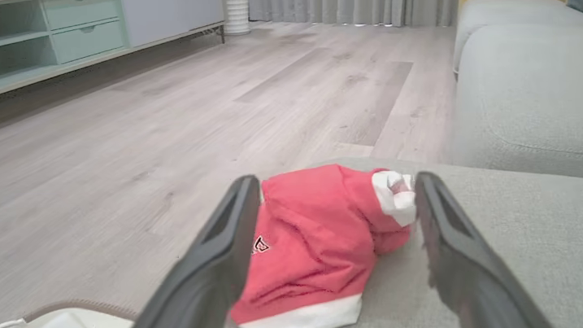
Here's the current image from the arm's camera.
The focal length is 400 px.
<question>From this vantage point, how far off is the spot at pixel (418, 13), in centimeters? Round it.</question>
<answer>The camera is 349 cm from the spot at pixel (418, 13).</answer>
<question>From this vantage point, how far off is the spot at pixel (63, 277), in centimeters? Round it.</question>
<answer>The camera is 90 cm from the spot at pixel (63, 277).</answer>
<question>From this vantage point, how far off is the spot at pixel (302, 249), in centimeters? Round it.</question>
<answer>The camera is 29 cm from the spot at pixel (302, 249).</answer>
